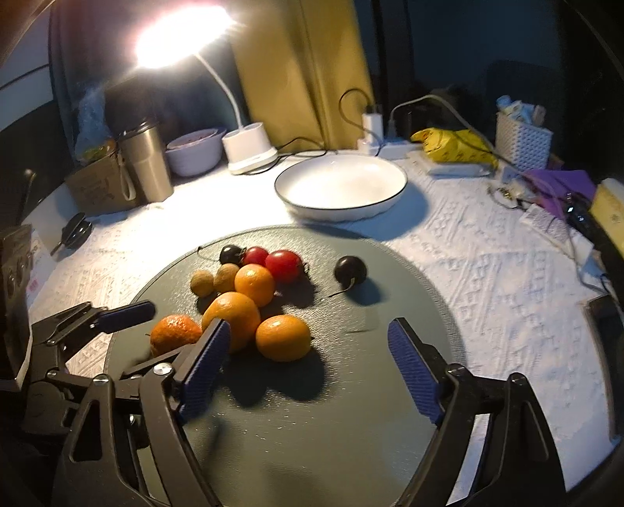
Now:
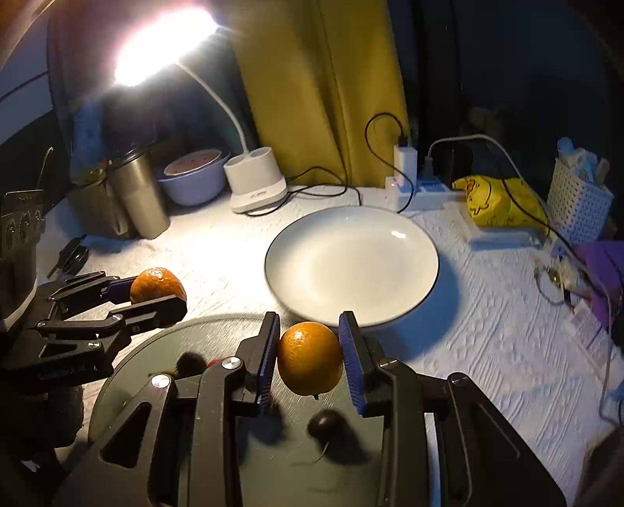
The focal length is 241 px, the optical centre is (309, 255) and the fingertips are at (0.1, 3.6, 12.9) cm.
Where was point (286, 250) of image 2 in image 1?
[289, 180]
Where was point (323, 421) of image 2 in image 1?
[343, 262]
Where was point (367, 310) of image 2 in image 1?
[355, 202]
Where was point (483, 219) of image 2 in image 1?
[437, 155]
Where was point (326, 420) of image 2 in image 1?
[346, 260]
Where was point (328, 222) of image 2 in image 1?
[318, 164]
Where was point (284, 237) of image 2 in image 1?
[286, 173]
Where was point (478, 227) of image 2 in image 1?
[435, 163]
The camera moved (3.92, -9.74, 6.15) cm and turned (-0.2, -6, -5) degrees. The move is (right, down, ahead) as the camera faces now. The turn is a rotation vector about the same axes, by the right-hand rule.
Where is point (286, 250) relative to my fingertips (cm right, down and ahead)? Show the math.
Same point in image 1: (289, 180)
Lens distortion: small
Corrected for the turn = (289, 180) rotated by (0.2, 6, 5) degrees = (321, 179)
Disparity in y = 179 - 250 = -71 px
Pixels from centre = 179 - 255 = -76 px
Depth = (focal length · move down - pixels from centre · move ahead) / disparity = (241 · (-9.74) - (-76) · 6.15) / (-71) = (-2347.34 - (-467.4)) / (-71) = -1879.94 / (-71) = 26.5 cm
Right of the camera = (x - centre x) · depth / focal length = (286 - 309) · 26.5 / 241 = -2.5 cm
Down from the camera = (y - centre y) · depth / focal length = (250 - 255) · 26.5 / 241 = -0.5 cm
From the fingertips = (right, down, depth) - fingertips = (-2.5, -0.5, 26.5) - (0.1, 3.6, 12.9) = (-2.6, -4.1, 13.6) cm
Would closing now pinch that exact spot? no
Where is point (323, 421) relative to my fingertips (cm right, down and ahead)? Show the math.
Same point in image 1: (343, 262)
Lens distortion: too large to triangulate
Estimated depth ≈ 12.6 cm
Right of the camera ≈ 0.9 cm
Down from the camera ≈ 10.5 cm
From the fingertips = (right, down, depth) - fingertips = (0.9, 10.5, 12.6) - (0.1, 3.6, 12.9) = (0.8, 6.9, -0.3) cm
Would closing now pinch that exact spot? no
